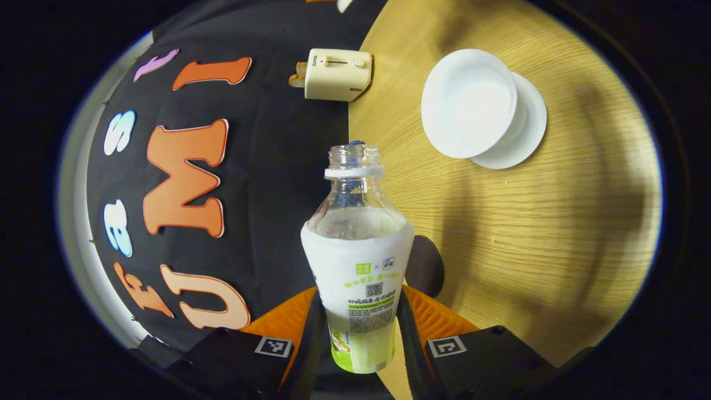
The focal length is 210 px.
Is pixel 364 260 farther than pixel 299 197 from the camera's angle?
No

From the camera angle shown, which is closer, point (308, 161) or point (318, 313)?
point (318, 313)

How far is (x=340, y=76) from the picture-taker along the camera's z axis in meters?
0.358

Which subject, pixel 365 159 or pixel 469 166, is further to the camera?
pixel 469 166

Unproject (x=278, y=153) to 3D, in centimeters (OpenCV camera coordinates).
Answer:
(-20.9, -14.3, 50.7)

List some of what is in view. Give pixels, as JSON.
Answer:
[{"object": "uncapped water bottle", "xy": [359, 257]}, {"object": "open teacup", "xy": [470, 103]}, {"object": "table", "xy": [554, 238]}]

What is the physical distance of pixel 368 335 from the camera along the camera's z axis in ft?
0.328

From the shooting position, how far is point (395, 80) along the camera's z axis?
296 mm

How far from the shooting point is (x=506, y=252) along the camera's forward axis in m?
0.126

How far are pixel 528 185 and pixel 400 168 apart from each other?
0.210 meters

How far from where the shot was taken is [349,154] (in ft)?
0.297

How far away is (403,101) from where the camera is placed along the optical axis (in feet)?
0.924

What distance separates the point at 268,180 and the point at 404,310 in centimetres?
49.0

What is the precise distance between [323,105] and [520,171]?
1.931 feet

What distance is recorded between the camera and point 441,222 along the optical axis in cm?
21.4

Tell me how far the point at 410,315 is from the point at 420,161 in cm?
21.6

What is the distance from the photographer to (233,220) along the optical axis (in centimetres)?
45.5

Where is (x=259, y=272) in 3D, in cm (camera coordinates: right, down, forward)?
(-26.4, 22.3, 47.7)
